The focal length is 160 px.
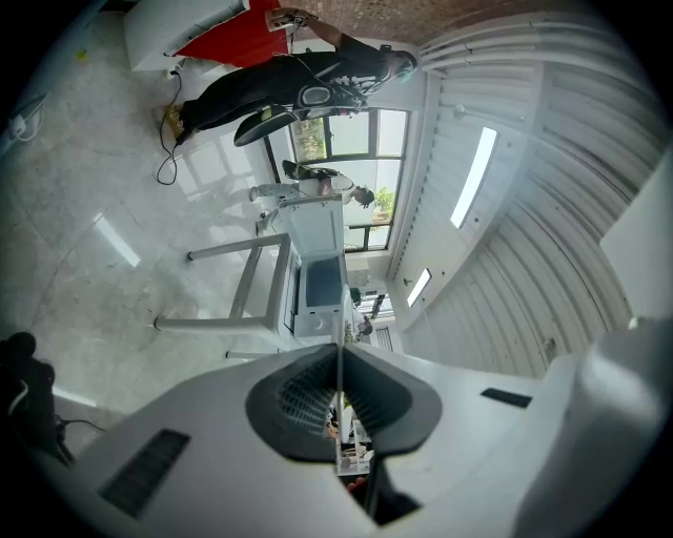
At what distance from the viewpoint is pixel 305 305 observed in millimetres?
585

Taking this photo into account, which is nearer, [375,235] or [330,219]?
[330,219]

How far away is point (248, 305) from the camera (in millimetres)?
547

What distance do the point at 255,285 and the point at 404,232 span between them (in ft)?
10.25

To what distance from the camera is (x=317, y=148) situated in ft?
6.98

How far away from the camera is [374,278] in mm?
4369

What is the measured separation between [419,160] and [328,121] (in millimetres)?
1473

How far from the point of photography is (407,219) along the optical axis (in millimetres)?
2854

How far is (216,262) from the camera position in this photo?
951mm

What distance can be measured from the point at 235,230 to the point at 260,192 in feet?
1.98

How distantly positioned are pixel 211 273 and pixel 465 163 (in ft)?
8.79

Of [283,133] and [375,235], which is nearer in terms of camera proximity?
[283,133]

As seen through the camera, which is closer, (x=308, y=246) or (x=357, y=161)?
(x=308, y=246)

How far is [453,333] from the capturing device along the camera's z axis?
73.80 inches

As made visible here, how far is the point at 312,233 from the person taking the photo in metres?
0.59

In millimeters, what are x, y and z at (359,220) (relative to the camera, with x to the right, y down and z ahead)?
(409, -951, 3152)

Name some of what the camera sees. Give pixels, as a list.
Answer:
- plate (339,347)

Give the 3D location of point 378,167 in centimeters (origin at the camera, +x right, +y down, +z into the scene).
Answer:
(65.7, -167.4, 238.0)
